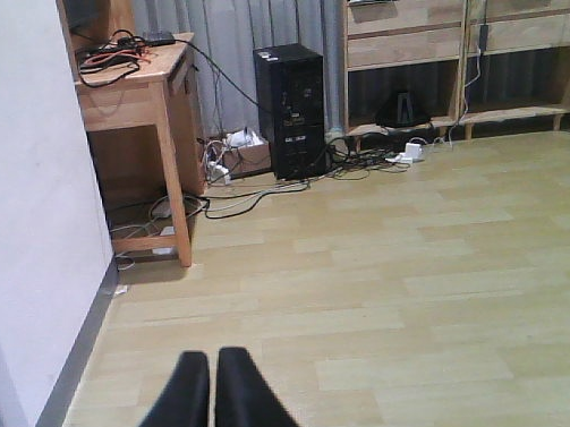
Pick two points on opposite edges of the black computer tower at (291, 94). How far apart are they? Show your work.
True size ~ 66.1 cm
Edges: (287, 45), (298, 176)
Apparent size = sqrt((298 - 287)**2 + (176 - 45)**2) = 131 px
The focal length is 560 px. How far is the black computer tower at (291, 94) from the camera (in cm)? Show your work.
Distance from the camera = focal length * true size / apparent size = 560 * 66.1 / 131 = 282.6 cm
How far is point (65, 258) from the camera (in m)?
1.581
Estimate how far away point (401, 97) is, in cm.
297.8
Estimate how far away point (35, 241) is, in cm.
139.4
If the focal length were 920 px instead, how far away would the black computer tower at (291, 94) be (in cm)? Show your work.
Distance from the camera = focal length * true size / apparent size = 920 * 66.1 / 131 = 464.2 cm
